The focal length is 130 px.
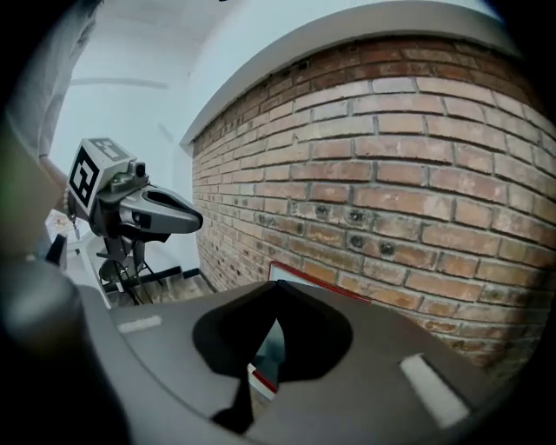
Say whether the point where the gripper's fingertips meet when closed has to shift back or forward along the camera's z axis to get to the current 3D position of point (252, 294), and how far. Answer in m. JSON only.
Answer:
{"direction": "back", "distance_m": 0.027}

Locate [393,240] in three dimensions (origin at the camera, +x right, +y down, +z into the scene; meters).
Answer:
(0.268, 0.054, 0.248)

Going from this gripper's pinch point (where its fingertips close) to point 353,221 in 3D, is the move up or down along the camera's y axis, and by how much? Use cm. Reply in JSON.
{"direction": "up", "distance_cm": 4.3}

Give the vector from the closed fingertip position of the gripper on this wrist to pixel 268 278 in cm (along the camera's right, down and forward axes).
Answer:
(-4.0, 22.1, 44.7)

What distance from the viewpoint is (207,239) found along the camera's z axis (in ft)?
3.334

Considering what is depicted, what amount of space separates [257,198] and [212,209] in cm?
49.8

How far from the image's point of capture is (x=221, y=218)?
77.6 cm

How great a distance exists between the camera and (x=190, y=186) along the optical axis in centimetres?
118.1

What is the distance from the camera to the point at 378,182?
25.8 cm

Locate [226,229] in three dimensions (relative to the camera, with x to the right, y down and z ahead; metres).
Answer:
(-0.312, 0.070, 0.750)

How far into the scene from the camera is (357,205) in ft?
0.974

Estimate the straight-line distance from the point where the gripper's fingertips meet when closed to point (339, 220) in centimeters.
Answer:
28.6

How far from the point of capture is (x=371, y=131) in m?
0.245

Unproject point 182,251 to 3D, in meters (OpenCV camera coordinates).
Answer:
(-1.062, 0.377, 1.231)

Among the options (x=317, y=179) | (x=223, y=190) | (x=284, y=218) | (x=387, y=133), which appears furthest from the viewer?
(x=223, y=190)

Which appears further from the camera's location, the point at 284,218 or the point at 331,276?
the point at 284,218

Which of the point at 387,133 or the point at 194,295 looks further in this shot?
the point at 194,295

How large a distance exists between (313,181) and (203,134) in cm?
107.9

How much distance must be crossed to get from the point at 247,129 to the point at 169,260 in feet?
5.159

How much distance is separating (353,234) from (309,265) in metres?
0.174

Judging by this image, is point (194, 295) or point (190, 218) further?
point (194, 295)

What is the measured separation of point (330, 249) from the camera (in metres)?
0.356

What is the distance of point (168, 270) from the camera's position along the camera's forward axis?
47.32 inches

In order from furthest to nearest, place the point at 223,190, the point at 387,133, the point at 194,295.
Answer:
1. the point at 194,295
2. the point at 223,190
3. the point at 387,133

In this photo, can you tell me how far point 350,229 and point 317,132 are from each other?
0.289 m

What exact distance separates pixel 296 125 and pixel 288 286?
452 mm

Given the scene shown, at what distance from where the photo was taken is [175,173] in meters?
1.063
